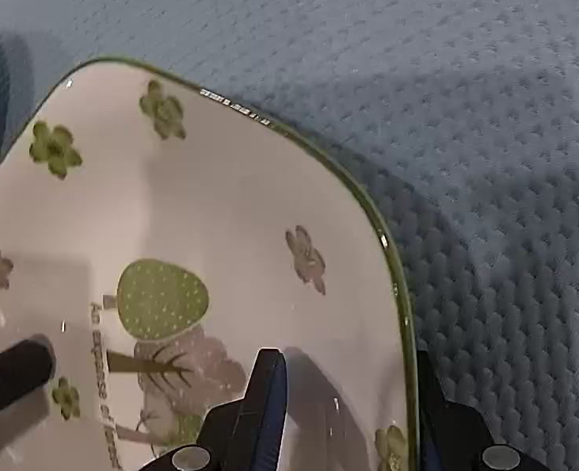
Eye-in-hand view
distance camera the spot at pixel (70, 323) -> 0.162 meters.
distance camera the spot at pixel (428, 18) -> 0.117 meters.
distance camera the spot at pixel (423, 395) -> 0.092 meters.
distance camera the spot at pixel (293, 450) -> 0.123 meters.
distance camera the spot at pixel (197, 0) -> 0.150 meters.
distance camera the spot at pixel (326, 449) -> 0.116 meters.
